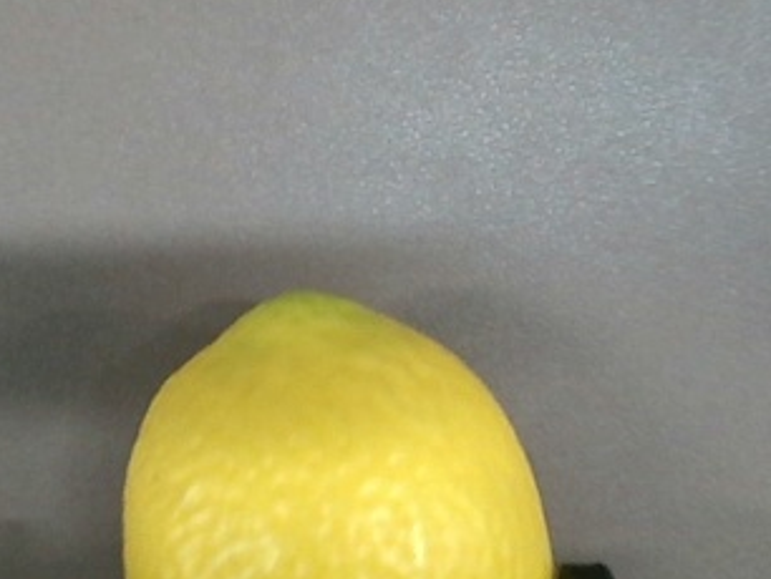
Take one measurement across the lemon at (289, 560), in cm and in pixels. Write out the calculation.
Real size ~ 6.0 cm
Opposite edges: (124, 560), (553, 560)
Apparent size = 553 - 124 = 429 px
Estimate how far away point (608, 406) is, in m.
0.176
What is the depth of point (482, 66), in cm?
17.5
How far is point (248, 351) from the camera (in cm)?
13.9
